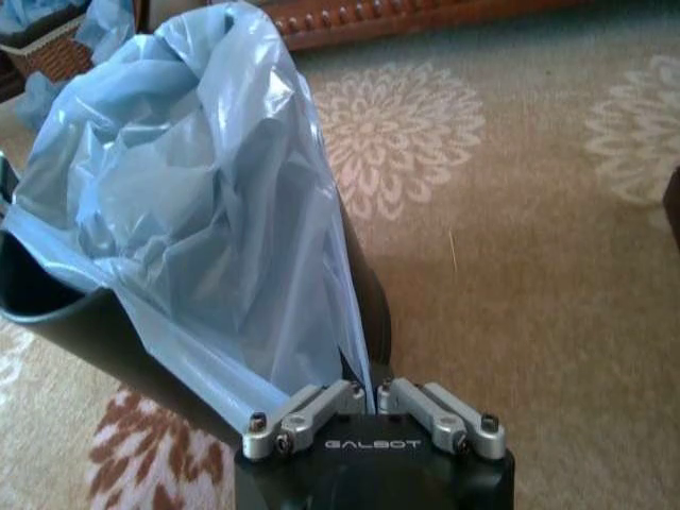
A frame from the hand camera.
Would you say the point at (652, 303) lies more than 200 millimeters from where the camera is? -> Yes.
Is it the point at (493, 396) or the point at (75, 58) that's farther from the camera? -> The point at (75, 58).
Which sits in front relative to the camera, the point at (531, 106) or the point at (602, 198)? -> The point at (602, 198).
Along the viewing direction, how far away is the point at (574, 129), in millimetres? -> 554 millimeters.
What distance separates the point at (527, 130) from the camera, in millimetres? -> 581 millimeters.
